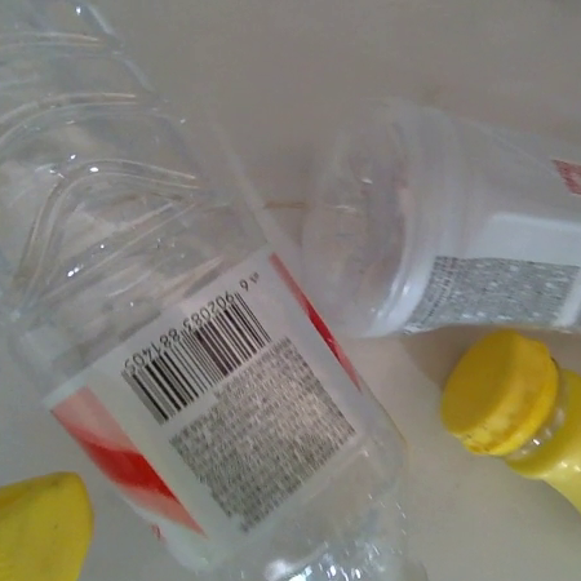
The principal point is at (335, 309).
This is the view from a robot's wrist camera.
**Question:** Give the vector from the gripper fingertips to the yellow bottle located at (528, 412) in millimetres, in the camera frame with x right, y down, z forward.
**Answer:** (58, -3, 63)

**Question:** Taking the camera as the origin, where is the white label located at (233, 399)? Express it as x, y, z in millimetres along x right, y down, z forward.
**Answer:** (-21, 19, 104)

